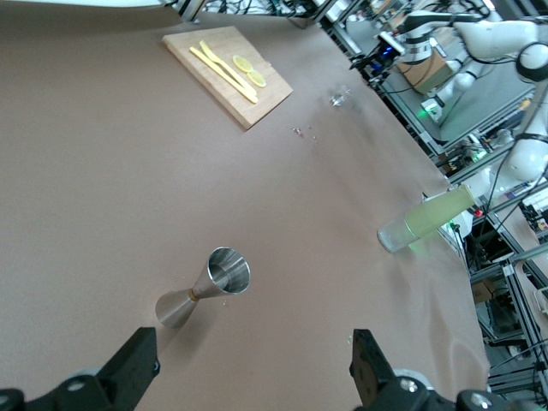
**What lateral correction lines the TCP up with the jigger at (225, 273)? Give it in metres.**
Relative to the jaws, the side-to-side position of the jigger at (225, 273) is 0.041 metres left.

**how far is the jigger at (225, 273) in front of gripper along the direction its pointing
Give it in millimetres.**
The along-axis distance from the fingertips to the jigger at (225, 273) works out to 162 millimetres.

